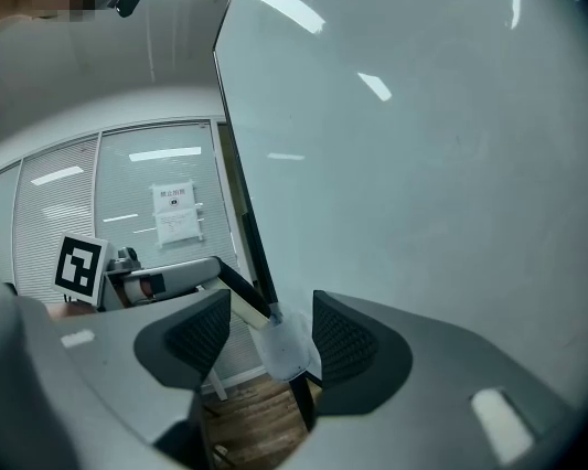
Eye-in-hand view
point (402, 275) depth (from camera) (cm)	11.8
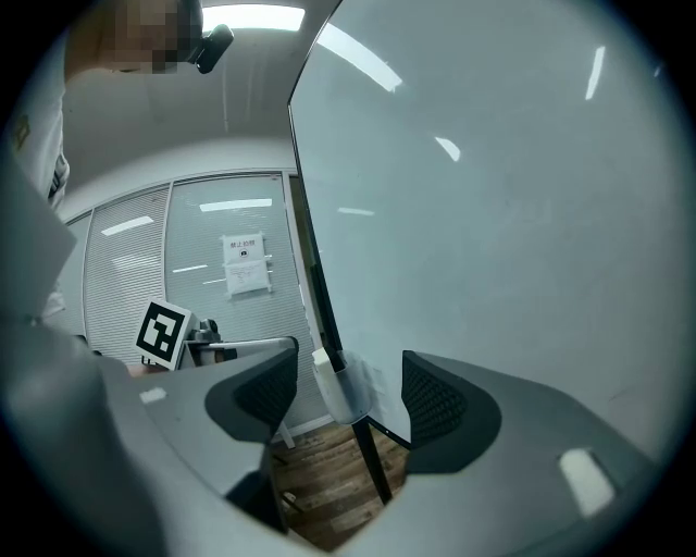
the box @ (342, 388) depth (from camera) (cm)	20.7
